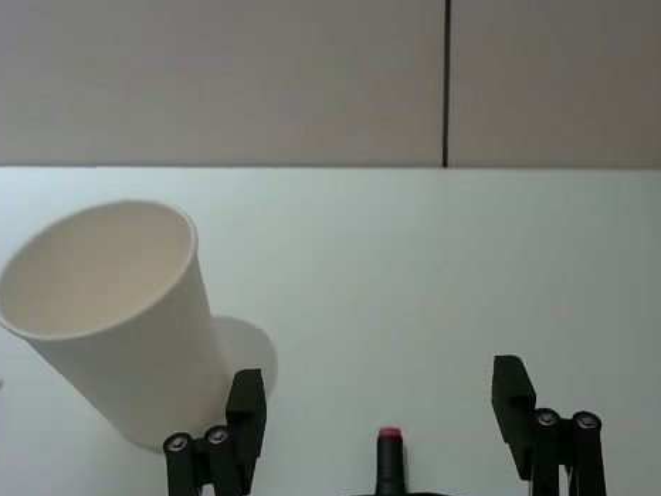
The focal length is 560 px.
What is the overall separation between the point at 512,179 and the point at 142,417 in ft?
1.068

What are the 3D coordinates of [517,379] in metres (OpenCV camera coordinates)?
(0.053, 0.037, 0.159)

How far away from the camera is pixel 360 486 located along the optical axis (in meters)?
0.300

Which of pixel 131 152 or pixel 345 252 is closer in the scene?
pixel 345 252

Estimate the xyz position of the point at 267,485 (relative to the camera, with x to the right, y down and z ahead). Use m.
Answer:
(-0.033, 0.127, 0.307)

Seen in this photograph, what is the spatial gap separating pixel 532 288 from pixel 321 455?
0.175m

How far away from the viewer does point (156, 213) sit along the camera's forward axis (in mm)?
285

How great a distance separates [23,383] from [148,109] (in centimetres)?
23.9

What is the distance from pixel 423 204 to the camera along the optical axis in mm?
443

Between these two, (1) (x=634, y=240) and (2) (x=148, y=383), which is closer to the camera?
(2) (x=148, y=383)

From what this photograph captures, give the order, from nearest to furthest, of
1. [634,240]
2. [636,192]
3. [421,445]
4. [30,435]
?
1. [421,445]
2. [30,435]
3. [634,240]
4. [636,192]

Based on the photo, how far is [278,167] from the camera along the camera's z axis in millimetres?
506

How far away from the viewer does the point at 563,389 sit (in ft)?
1.052

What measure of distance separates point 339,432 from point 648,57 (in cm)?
33.0

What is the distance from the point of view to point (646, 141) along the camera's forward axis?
421 millimetres

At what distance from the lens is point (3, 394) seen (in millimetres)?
364

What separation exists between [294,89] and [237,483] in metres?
0.357

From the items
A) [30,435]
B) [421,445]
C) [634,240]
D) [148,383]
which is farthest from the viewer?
[634,240]

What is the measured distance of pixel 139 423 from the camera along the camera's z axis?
0.980 ft

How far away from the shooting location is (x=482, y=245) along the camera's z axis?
0.403m

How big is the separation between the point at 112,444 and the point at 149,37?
296 millimetres

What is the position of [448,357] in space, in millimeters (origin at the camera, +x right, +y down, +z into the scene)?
(73, 67, 344)

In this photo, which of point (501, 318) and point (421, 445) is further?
point (501, 318)
